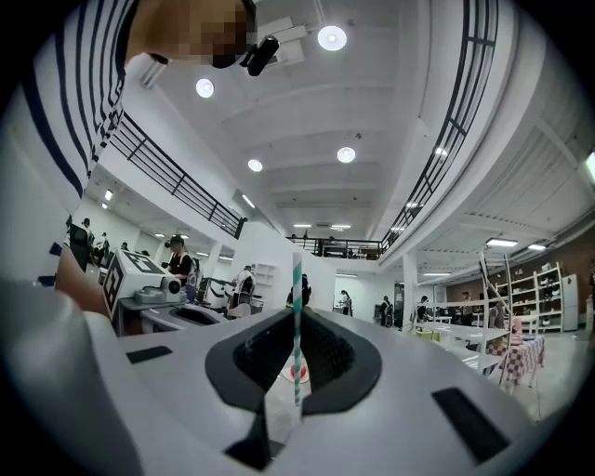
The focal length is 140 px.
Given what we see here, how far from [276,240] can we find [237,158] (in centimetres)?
375.1

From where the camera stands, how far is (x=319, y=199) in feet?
23.617

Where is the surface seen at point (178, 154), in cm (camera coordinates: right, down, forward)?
(-353.4, -248.9, 299.7)

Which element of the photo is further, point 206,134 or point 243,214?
point 243,214

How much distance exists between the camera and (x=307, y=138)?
13.909 ft

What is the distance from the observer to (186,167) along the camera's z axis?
3.312 meters

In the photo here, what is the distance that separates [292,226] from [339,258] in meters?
5.059

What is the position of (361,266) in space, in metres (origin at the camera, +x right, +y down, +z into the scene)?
(2.490, 1.089, 5.332)

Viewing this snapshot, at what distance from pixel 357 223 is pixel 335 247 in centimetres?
355.0

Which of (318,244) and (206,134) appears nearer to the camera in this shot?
(206,134)

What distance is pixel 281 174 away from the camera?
5.992 meters

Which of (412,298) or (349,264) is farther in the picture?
(349,264)

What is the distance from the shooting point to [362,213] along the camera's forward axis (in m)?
7.592

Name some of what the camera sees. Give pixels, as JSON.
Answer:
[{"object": "thin striped straw", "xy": [298, 325]}]

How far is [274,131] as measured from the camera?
4107mm

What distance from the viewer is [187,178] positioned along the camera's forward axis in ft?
11.126

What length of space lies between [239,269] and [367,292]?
5.527 metres

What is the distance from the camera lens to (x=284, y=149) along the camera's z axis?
4.765 m
